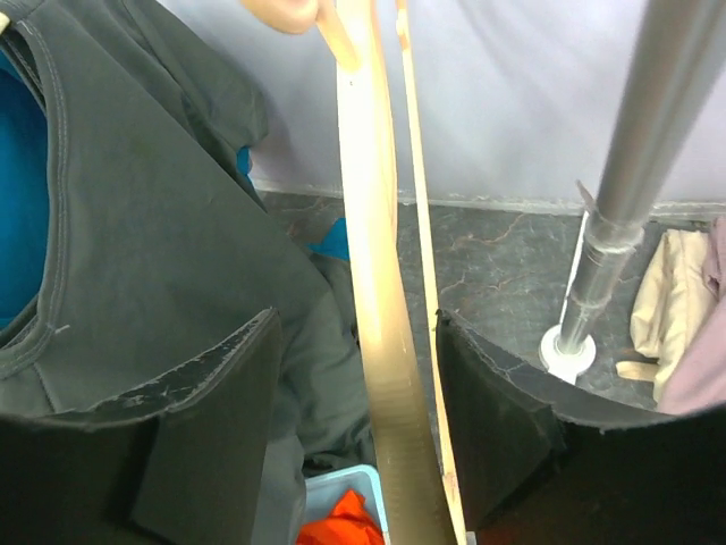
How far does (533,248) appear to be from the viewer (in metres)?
0.572

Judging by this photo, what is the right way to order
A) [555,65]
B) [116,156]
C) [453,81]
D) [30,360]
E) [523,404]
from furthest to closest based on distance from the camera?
[453,81] > [555,65] > [116,156] > [30,360] > [523,404]

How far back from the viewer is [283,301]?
470 mm

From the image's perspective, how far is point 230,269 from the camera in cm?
38.7

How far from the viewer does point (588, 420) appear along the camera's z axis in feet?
0.193

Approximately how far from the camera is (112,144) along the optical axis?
29.2 centimetres

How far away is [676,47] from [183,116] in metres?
0.372

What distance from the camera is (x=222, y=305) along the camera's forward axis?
14.64 inches

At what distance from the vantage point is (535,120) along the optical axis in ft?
1.445

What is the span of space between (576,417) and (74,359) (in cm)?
24.0

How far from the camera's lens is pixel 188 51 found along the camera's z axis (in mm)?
399

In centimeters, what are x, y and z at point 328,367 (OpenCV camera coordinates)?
(-4.2, 11.3, 53.7)

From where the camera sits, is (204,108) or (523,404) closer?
(523,404)

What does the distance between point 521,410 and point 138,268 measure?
278 millimetres

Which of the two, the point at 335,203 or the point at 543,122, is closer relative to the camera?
the point at 543,122

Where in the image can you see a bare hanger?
(380,342)

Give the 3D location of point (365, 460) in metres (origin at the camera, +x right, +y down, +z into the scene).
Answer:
(0.004, 0.224, 0.531)

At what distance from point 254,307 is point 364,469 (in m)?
0.233
